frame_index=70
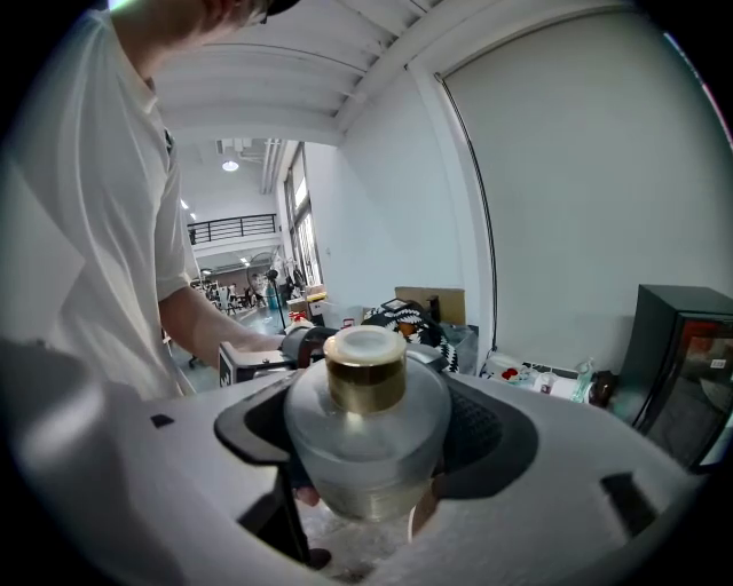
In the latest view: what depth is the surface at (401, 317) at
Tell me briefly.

Around 32.8 inches.

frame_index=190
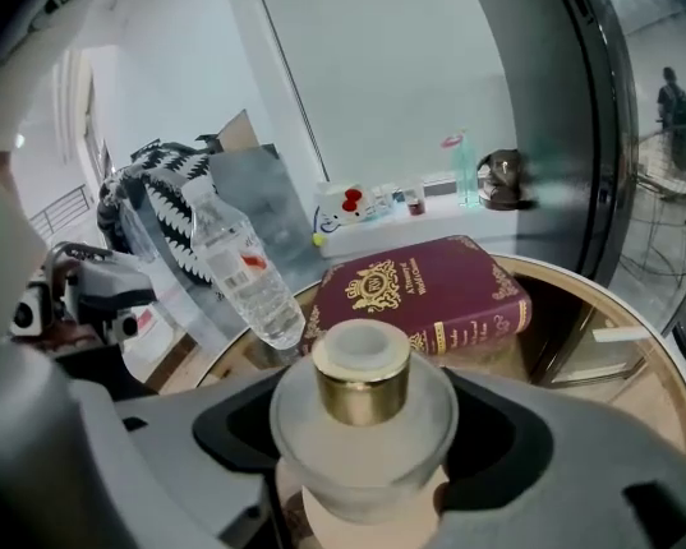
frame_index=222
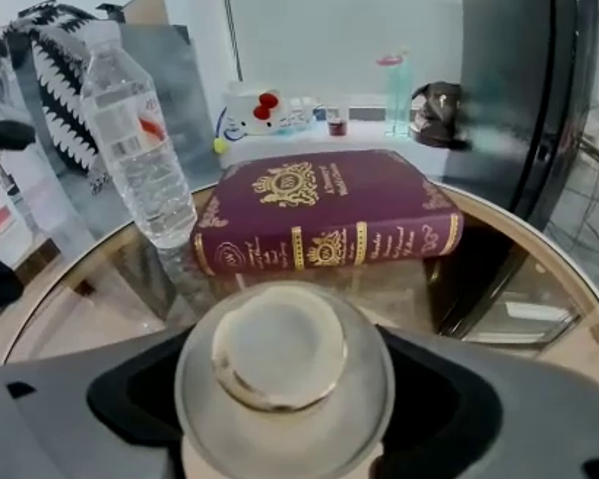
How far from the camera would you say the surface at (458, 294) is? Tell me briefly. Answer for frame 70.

That's 38.2 inches.

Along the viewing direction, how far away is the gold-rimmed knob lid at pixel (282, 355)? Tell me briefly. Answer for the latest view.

I'd say 3.0 inches.

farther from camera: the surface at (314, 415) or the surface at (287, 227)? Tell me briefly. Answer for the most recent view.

It's the surface at (287, 227).

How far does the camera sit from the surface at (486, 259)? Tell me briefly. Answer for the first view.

Roughly 35.8 inches.

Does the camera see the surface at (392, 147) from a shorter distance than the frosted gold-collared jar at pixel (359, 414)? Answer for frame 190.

no

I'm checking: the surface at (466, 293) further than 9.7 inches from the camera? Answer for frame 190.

no

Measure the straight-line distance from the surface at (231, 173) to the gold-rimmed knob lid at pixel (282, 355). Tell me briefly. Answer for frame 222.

Around 8.9 inches.

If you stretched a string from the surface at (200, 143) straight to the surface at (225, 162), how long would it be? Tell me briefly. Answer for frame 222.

It comes to 5.8 inches.

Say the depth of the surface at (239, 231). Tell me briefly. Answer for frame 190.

That's 7.5 inches.

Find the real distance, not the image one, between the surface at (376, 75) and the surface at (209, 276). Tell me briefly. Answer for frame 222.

It's about 33.4 inches.

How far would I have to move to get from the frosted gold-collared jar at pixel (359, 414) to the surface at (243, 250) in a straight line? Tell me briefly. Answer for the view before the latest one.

Just about 7.3 inches.

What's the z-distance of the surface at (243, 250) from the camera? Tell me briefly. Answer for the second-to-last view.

7.6 inches.

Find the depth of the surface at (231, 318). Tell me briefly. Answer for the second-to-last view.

The surface at (231, 318) sits about 18.7 inches away.

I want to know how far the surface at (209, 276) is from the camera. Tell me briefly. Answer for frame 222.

7.6 inches, roughly.

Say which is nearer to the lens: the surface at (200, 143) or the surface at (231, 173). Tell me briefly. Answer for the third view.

The surface at (231, 173), by the look of it.

